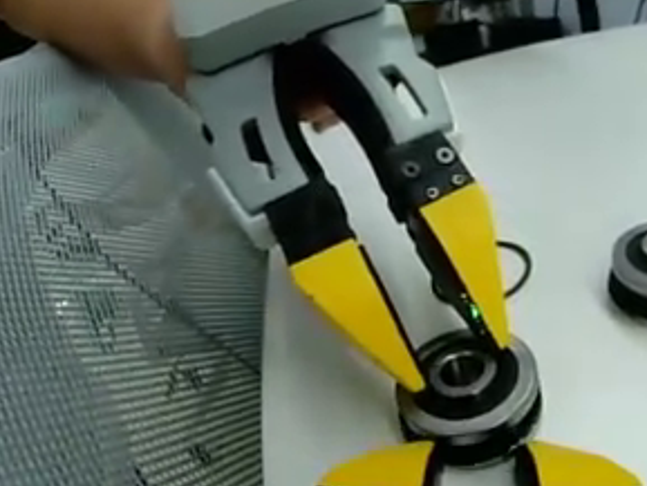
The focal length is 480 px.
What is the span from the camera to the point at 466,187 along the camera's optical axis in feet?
0.441

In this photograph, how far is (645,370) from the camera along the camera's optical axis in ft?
0.383

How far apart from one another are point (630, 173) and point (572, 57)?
31.9 centimetres

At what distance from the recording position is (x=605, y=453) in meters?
0.102

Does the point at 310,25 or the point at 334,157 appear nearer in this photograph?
the point at 310,25

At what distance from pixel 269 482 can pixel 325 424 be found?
0.029 m

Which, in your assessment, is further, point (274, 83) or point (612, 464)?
point (274, 83)

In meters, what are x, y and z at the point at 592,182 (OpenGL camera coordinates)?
(0.140, 0.032, -0.219)

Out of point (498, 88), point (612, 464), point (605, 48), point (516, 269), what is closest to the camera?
point (612, 464)

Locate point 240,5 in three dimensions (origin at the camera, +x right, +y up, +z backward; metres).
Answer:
(-0.032, 0.075, -0.141)

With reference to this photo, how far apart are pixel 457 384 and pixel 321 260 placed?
5.1 centimetres

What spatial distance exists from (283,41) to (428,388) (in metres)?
0.127

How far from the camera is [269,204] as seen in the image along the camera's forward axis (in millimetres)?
142

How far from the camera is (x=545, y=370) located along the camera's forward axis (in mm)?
136

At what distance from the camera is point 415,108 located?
5.88 inches

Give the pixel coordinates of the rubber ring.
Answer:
(415, 402)

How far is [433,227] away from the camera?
13.2 cm

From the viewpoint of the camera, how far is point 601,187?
213mm
